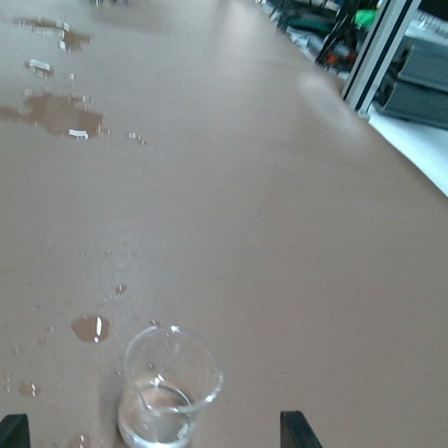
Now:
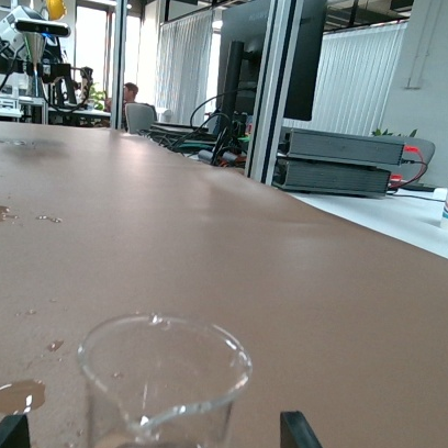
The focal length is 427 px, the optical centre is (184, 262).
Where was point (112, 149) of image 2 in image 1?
[217, 23]
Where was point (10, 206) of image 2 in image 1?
[105, 115]
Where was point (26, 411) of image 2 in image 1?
[96, 341]
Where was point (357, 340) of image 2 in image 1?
[351, 331]
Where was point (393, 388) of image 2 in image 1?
[355, 381]
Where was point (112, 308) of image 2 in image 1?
[169, 258]
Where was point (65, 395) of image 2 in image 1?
[121, 334]
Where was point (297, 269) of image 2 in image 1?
[338, 240]
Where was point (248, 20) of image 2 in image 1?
out of view
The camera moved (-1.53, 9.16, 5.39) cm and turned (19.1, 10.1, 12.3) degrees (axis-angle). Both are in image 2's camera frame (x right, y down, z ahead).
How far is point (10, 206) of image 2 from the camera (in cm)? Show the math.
Same point in image 1: (105, 115)
Lens distortion: small
Corrected for the turn = (105, 115) rotated by (-19.1, -10.1, -12.3) degrees = (15, 286)
Shift in y = 286 - 206 = 80 px
Pixels from centre = 286 - 262 = 24 px
Depth = (focal length * move down - pixels from centre * move ahead) / shift = (427 * 9.16 - 24 * 5.39) / 80 = (3911.32 - 129.36) / 80 = 3781.96 / 80 = 47.3 cm
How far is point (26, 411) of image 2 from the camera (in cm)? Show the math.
Same point in image 1: (96, 341)
Lens distortion: small
Corrected for the turn = (96, 341) rotated by (-19.1, -10.1, -12.3) degrees = (35, 544)
Shift in y = 544 - 411 = 133 px
Pixels from centre = 544 - 262 = 282 px
Depth = (focal length * move down - pixels from centre * move ahead) / shift = (427 * 9.16 - 282 * 5.39) / 133 = (3911.32 - 1519.98) / 133 = 2391.34 / 133 = 18.0 cm
